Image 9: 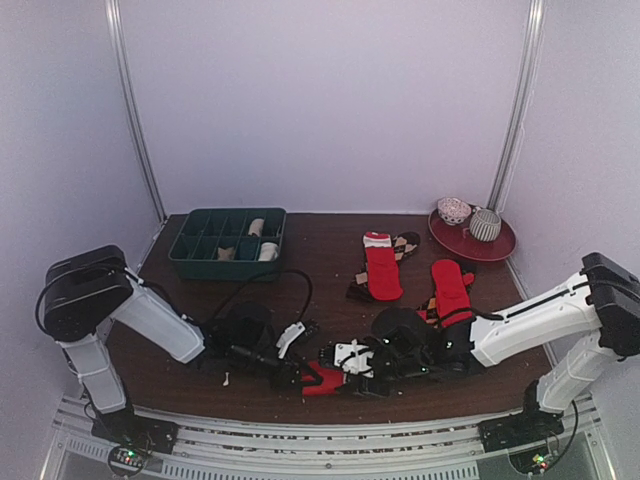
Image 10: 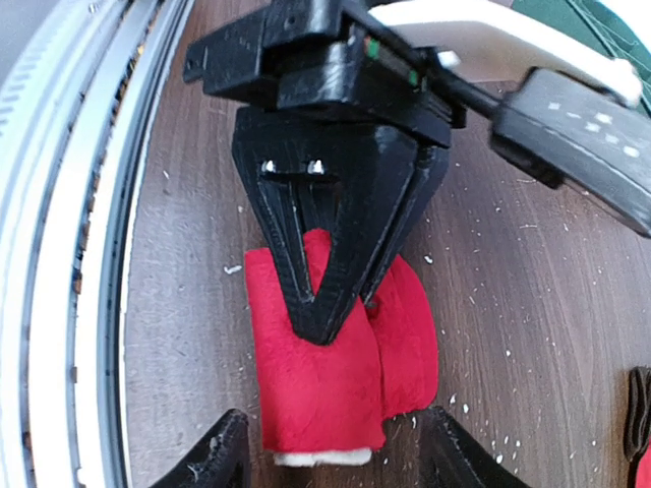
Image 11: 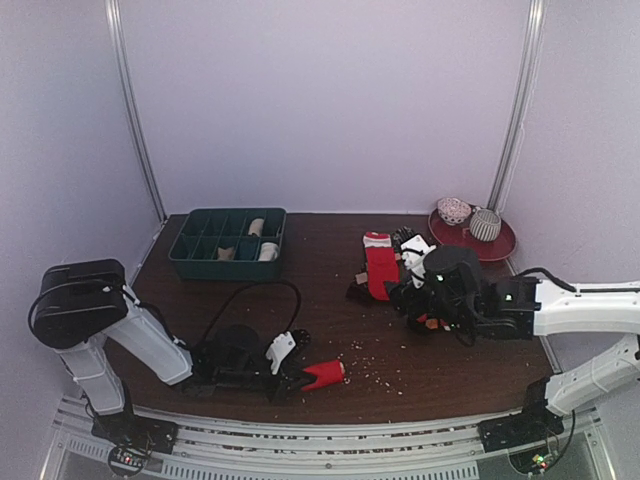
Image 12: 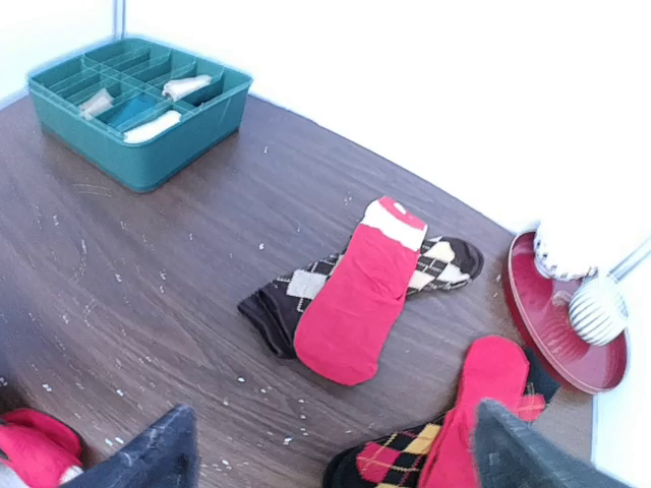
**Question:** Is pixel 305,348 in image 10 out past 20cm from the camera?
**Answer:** Nope.

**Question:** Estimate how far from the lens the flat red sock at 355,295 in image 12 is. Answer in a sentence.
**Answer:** Seen from the camera, the flat red sock at 355,295 in image 12 lies at a depth of 35.4cm.

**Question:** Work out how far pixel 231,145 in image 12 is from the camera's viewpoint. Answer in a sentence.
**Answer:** The image puts pixel 231,145 in image 12 at a depth of 47.8cm.

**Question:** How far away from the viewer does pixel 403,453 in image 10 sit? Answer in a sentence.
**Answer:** The distance from the camera to pixel 403,453 in image 10 is 14.1cm.

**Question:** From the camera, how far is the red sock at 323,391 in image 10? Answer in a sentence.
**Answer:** The scene depth at the red sock at 323,391 in image 10 is 11.1cm.

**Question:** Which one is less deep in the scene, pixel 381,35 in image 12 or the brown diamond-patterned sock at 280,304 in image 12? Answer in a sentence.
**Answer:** Of pixel 381,35 in image 12 and the brown diamond-patterned sock at 280,304 in image 12, the shallower in depth is the brown diamond-patterned sock at 280,304 in image 12.

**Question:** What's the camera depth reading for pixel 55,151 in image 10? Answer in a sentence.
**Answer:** Measured from the camera, pixel 55,151 in image 10 is 15.7cm away.

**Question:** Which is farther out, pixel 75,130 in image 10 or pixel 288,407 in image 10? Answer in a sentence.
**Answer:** Of pixel 75,130 in image 10 and pixel 288,407 in image 10, the camera is farther from pixel 75,130 in image 10.

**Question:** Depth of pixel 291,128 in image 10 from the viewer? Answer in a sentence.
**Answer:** Pixel 291,128 in image 10 has a depth from the camera of 10.1cm.

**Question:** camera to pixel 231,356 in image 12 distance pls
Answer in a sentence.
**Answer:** Along the camera's viewing axis, pixel 231,356 in image 12 is 29.1cm out.

